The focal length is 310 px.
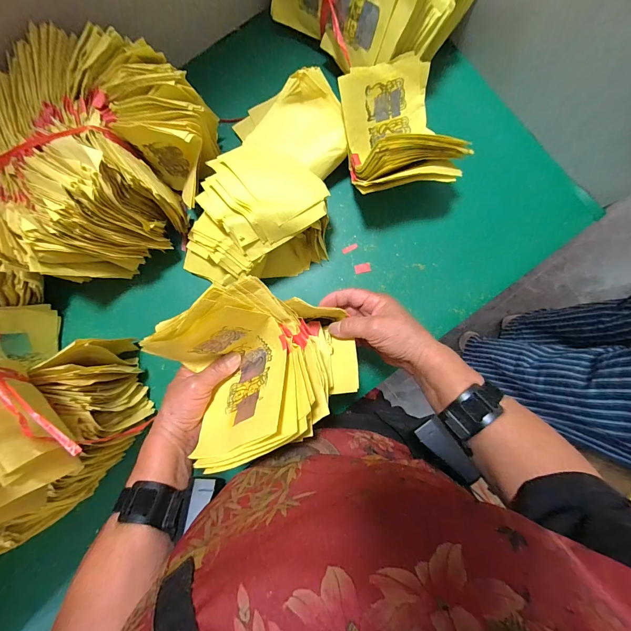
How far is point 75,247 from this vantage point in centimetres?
38.3

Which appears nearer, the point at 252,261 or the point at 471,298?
the point at 252,261

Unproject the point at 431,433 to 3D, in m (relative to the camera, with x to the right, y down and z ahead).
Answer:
(0.115, 0.117, 0.312)

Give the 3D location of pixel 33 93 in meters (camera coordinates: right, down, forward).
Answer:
(-0.327, -0.257, 0.364)

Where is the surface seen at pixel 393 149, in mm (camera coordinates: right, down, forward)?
(95, -201, 380)

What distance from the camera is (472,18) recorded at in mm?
466

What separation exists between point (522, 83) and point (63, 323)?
2.583 ft

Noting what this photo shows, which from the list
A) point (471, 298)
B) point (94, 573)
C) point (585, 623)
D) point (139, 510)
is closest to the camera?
point (585, 623)

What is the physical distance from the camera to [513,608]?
133 mm

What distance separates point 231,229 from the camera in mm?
386

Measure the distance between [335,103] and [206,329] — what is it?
0.356 metres

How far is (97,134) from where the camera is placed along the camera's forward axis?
354mm

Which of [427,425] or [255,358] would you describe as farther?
[255,358]

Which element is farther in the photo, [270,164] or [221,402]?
[270,164]

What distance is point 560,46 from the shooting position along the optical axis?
41.4cm

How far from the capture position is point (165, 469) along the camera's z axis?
0.326 meters

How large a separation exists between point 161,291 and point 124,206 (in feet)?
0.474

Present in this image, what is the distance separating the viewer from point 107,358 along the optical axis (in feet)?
1.345

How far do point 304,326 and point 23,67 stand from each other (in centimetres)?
43.8

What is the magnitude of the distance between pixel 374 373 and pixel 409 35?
18.11 inches

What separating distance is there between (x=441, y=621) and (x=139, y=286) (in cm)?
52.8

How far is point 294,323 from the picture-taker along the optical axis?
0.347m

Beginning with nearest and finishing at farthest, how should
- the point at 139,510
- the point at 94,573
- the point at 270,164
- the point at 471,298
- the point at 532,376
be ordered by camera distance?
the point at 94,573, the point at 139,510, the point at 270,164, the point at 471,298, the point at 532,376
